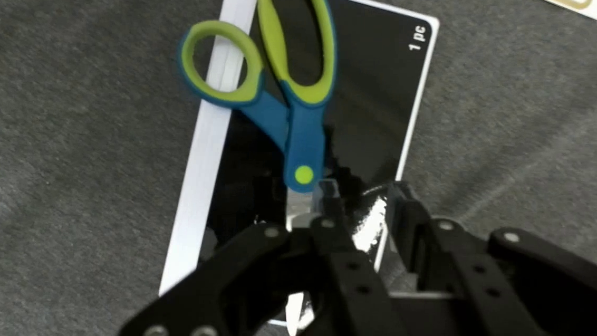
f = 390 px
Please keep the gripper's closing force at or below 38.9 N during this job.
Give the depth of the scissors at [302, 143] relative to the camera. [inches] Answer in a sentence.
The scissors at [302, 143] are at a depth of 8.2 inches.
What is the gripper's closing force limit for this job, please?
38.9 N
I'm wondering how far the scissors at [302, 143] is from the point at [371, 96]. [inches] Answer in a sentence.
The vector from the point at [371, 96] to the scissors at [302, 143] has a length of 2.2 inches.
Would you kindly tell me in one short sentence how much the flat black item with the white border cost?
I'm sorry, but the photo can't tell me how much it cost.
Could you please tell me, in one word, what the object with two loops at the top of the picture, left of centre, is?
Scissors
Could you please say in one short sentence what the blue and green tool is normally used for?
It is normally used for cutting things such as paper.
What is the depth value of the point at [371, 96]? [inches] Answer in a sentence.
From the lens, the point at [371, 96] is about 9.1 inches away.
